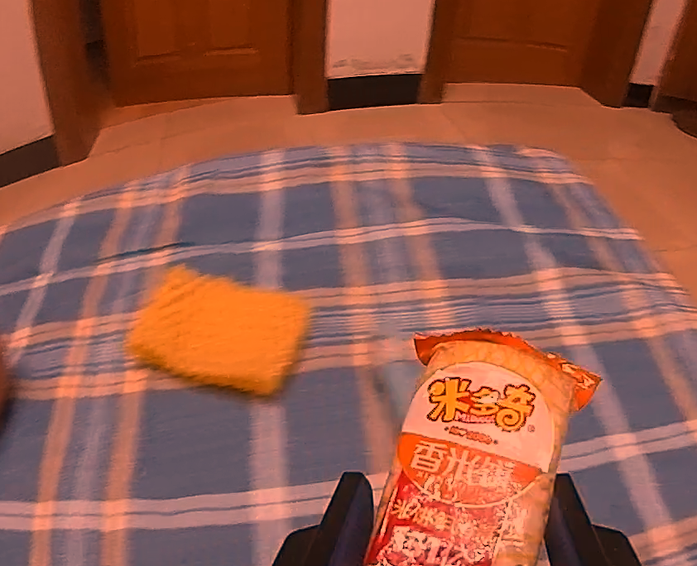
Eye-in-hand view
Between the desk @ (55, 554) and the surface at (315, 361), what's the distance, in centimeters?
14.5
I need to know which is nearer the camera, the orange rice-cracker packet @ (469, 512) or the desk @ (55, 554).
orange rice-cracker packet
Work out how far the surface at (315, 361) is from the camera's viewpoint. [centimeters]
22.8
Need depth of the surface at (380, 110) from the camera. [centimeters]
177.7
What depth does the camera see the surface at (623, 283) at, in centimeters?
25.8
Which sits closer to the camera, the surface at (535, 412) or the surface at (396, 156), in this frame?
surface at (535, 412)
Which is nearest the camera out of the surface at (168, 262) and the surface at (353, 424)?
surface at (353, 424)
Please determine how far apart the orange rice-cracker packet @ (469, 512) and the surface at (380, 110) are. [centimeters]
181.3
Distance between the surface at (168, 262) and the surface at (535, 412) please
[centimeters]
23.1
